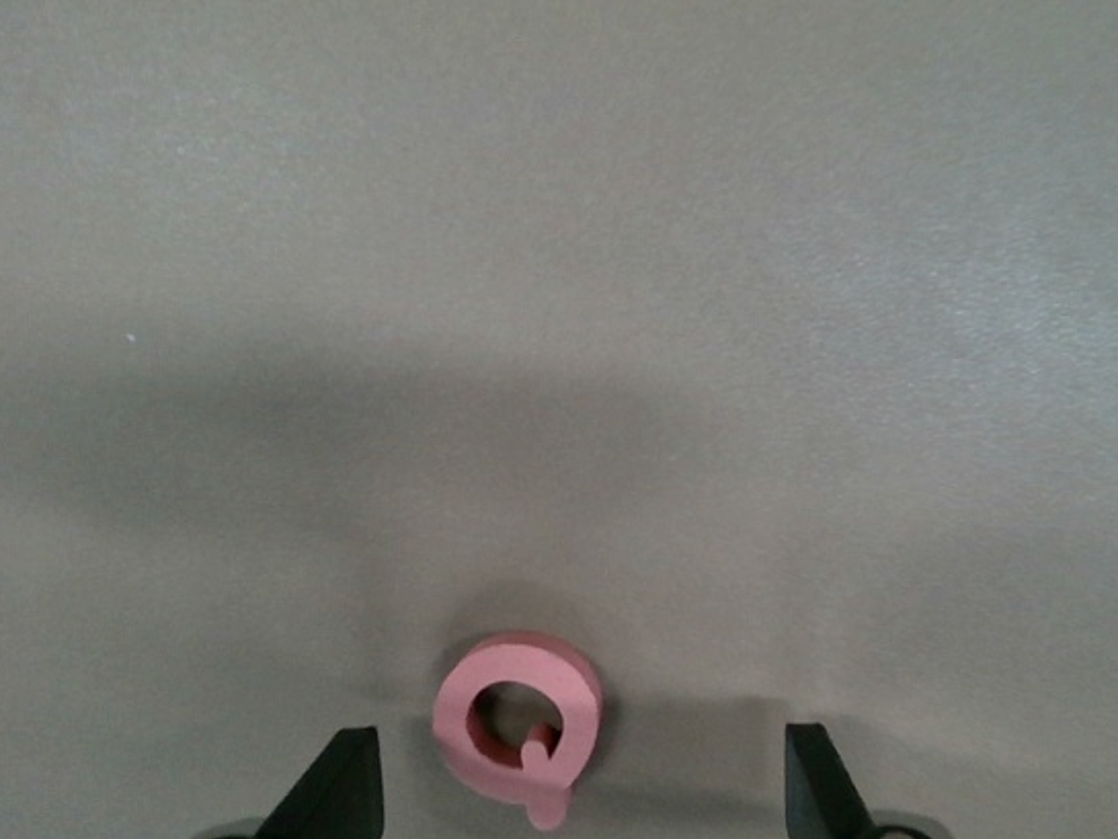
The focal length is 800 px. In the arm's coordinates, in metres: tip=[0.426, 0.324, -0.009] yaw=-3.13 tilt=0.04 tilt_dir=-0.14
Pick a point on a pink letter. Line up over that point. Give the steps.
Pink letter: pixel (520, 725)
Spot straight below the gripper: (582, 751)
Gap right in the image ≈ -0.012 m
Gap up in the image ≈ 0.007 m
Image right, in the arm's axes = (cos(yaw), sin(yaw)) = (cos(-3.13), sin(-3.13)) = (-1.000, -0.012)
Image up, in the arm's axes = (-sin(yaw), cos(yaw)) = (0.012, -1.000)
Move = gap right * image right + gap up * image up = -0.012 * (-1.000, -0.012) + 0.007 * (0.012, -1.000) = (0.012, -0.007) m
Goal = tip + move = (0.426, 0.324) + (0.012, -0.007) = (0.438, 0.317) m
Length of the move = sqrt(0.012^2 + (-0.007)^2) = 0.014 m
Lined up already (within 0.02 m)? 0.014 < 0.02, so yes
